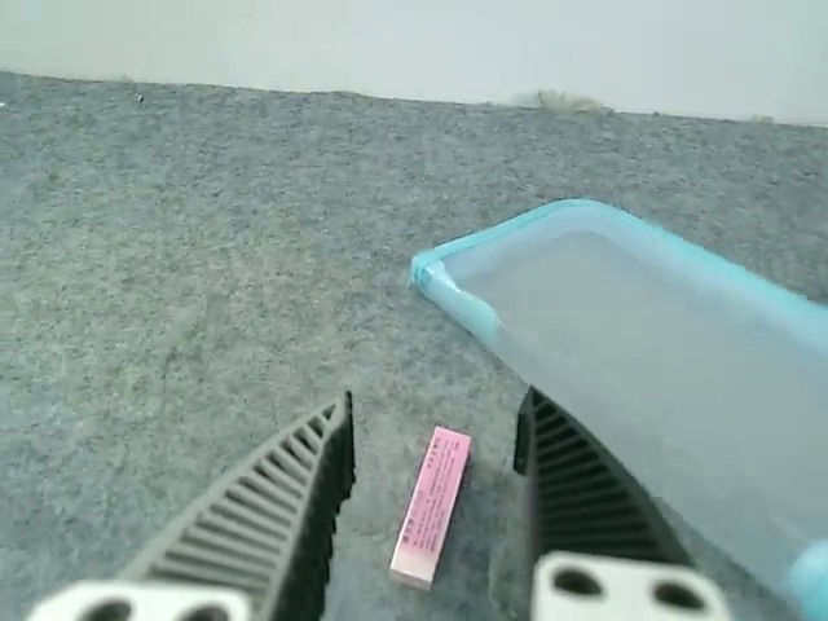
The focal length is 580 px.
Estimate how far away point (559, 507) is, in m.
0.093
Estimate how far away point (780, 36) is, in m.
0.397
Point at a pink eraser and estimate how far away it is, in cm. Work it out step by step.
Position in the image: (432, 505)
Edge pixels: (407, 584), (453, 431)
Size in pixels = sqrt((453 - 407)^2 + (584 - 431)^2) = 160 px
True size: about 5.5 cm
Depth = focal length * true size / size in pixels = 580 * 5.5 / 160 = 19.9 cm
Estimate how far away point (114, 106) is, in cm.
41.0
